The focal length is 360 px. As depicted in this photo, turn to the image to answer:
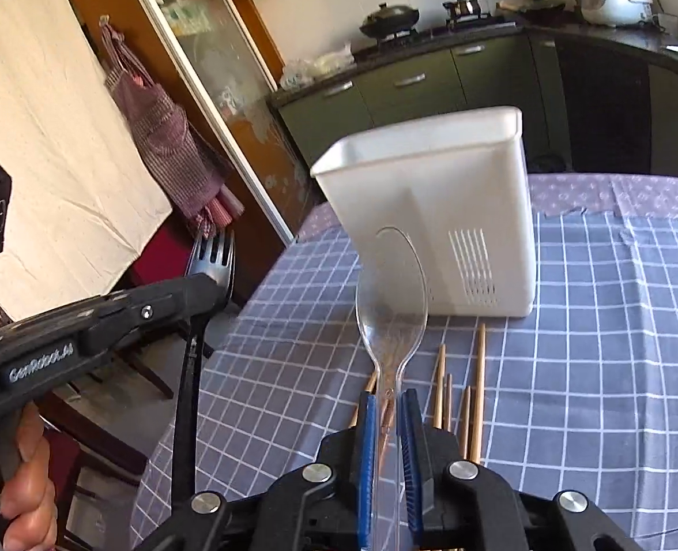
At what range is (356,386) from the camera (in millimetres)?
292

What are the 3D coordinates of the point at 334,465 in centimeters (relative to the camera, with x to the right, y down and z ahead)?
(-0.2, 4.8, 8.2)

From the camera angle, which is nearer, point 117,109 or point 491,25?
point 117,109

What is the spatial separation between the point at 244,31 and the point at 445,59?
1.044m

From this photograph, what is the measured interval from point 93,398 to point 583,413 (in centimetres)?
265.0

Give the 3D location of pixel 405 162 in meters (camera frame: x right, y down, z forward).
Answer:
(0.039, -0.069, 0.206)

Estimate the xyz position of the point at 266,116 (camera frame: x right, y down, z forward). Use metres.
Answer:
(-0.362, -0.767, 1.575)

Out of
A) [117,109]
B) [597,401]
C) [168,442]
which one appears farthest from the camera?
[117,109]

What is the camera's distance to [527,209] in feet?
0.661

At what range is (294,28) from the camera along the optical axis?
177.0 centimetres

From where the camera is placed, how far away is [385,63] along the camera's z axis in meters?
1.450

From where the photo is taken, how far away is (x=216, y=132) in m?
1.145

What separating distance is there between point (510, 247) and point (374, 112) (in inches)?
63.40

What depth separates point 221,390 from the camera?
36.7 cm

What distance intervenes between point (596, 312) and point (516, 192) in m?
0.136

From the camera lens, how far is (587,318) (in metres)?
0.233

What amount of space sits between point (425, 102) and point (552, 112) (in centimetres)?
63.6

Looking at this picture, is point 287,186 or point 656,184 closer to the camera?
point 656,184

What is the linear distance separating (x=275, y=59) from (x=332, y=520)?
227.3 centimetres

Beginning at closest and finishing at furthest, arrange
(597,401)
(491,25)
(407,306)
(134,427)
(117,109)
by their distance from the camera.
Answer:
1. (407,306)
2. (597,401)
3. (117,109)
4. (491,25)
5. (134,427)

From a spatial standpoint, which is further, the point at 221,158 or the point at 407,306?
the point at 221,158

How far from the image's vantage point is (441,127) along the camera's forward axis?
0.236 meters

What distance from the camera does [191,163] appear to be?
3.925ft
